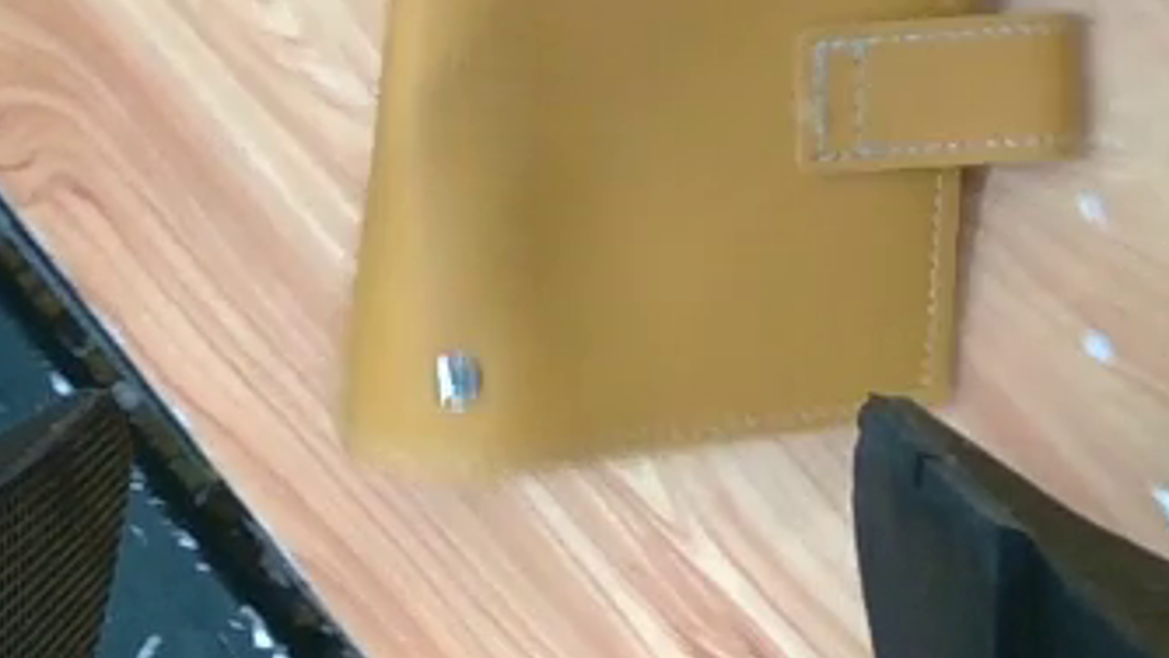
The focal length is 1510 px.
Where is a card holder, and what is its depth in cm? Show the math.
Location: (701, 85)
Edge pixels: (379, 101), (1083, 101)
Span in the image = 1083 - 379 = 704 px
Actual span: about 10.2 cm
Distance from the camera = focal length * actual span / span in the image = 1510 * 10.2 / 704 = 21.9 cm
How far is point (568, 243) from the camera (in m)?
0.210
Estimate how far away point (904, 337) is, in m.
0.231
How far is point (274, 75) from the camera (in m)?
0.292
